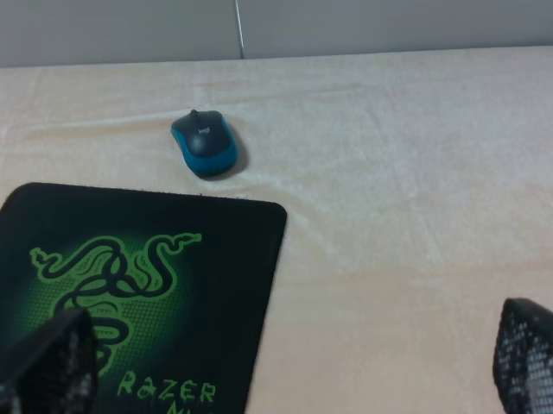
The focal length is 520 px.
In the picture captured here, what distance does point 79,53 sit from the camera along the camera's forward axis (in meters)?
0.660

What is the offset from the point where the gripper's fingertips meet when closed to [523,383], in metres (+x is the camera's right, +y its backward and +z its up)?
(0.046, 0.012, -0.005)

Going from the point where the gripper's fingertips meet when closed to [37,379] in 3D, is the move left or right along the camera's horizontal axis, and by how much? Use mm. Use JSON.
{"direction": "left", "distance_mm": 47}

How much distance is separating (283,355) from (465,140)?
11.84 inches

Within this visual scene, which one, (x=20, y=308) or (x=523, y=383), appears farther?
(x=20, y=308)

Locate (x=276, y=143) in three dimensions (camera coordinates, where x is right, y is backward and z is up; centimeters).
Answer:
(0.1, -55.4, 7.2)

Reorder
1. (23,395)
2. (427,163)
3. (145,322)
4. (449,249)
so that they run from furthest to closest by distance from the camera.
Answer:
(427,163) > (449,249) > (145,322) > (23,395)

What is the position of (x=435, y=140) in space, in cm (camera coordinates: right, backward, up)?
(16.6, -54.3, 7.3)

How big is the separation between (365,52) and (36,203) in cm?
42.2

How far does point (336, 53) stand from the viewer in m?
0.660

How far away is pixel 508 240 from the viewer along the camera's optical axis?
0.455 metres

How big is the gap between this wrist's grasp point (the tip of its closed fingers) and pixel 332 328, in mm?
298

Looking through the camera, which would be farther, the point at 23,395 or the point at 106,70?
the point at 106,70

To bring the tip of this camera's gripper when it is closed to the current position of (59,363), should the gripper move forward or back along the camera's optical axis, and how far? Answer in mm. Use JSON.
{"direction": "back", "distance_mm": 19}

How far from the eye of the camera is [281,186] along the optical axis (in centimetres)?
51.2

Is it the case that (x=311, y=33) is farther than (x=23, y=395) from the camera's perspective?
Yes

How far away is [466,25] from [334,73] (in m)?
0.168

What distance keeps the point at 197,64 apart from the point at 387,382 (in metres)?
0.456

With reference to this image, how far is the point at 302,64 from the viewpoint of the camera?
0.649 meters

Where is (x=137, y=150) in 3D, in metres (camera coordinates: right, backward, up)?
(-0.146, -0.558, 0.065)

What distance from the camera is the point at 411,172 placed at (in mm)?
515

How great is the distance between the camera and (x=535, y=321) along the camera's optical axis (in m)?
0.104

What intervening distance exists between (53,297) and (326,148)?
0.969ft

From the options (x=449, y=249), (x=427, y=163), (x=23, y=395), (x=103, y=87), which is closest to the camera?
(x=23, y=395)

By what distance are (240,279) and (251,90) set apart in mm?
270

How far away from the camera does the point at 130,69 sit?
0.662m

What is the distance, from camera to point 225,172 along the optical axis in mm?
528
